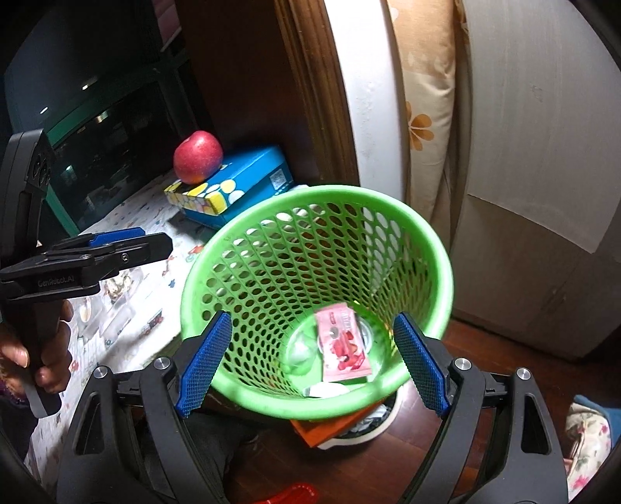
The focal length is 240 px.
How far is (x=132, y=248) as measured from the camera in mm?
124

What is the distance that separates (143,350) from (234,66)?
468mm

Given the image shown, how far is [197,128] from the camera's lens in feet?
2.69

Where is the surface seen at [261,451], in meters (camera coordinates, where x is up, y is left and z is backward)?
(-0.644, 0.165, -0.553)

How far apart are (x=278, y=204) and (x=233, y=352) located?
19.7 cm

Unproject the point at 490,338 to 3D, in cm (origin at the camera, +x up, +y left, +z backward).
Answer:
(-31.1, -62.9, -62.8)

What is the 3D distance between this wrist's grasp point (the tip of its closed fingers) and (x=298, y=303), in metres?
0.30

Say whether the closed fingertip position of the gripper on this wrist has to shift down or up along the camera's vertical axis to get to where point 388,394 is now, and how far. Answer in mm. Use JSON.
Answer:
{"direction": "down", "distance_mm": 58}

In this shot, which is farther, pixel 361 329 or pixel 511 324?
pixel 511 324

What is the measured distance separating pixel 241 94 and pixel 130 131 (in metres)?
0.66

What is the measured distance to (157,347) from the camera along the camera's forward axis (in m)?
0.25

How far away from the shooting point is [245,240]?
1.032 ft

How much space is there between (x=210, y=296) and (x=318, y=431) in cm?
34.2

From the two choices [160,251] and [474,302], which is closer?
[160,251]

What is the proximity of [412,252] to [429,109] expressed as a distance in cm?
40.3

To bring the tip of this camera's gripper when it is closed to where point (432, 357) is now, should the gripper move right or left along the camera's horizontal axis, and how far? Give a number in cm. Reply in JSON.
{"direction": "right", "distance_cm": 4.4}

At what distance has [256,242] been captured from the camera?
0.33m

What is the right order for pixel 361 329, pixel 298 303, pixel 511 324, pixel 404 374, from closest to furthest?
pixel 404 374, pixel 361 329, pixel 298 303, pixel 511 324

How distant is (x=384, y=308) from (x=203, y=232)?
34.8 centimetres

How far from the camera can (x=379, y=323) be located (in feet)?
1.32

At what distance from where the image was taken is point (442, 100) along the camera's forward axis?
1.307 feet

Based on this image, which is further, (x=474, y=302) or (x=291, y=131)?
(x=474, y=302)

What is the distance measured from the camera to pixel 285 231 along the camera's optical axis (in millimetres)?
342

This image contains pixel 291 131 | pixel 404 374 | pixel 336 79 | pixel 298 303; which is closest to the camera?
pixel 404 374

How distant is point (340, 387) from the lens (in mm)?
306

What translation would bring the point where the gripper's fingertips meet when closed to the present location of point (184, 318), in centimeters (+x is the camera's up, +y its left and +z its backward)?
(-3.0, 12.6, -7.5)

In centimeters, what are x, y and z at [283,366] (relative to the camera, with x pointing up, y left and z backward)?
(-20.1, 5.0, -37.7)
